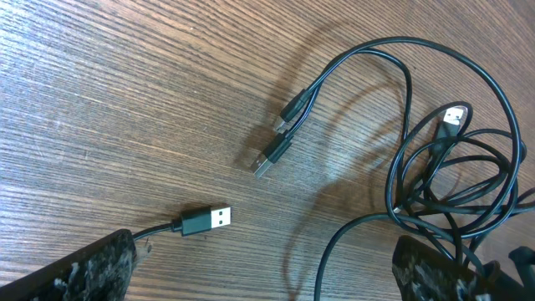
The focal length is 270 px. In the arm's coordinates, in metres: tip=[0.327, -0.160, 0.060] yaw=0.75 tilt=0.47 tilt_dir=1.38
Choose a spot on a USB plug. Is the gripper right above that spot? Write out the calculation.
USB plug: at (206, 219)
Spot straight below the gripper: (219, 186)
Offset right in the picture ≈ -0.009 m
Offset up in the picture ≈ -0.017 m
Picture right, in the arm's axes = (cos(yaw), sin(yaw)) = (cos(0.75), sin(0.75)) = (0.732, 0.682)
Picture up, in the arm's axes = (-sin(yaw), cos(yaw)) = (-0.682, 0.732)
Move = offset right * picture right + offset up * picture up = -0.009 * (0.732, 0.682) + (-0.017) * (-0.682, 0.732) = (0.005, -0.019) m
New position = tip + move = (0.327, -0.160) + (0.005, -0.019) = (0.332, -0.179) m
Length of the move = sqrt(0.005^2 + (-0.019)^2) = 0.01965 m
Lined up (within 0.02 m)? 0.01965 < 0.02, so yes
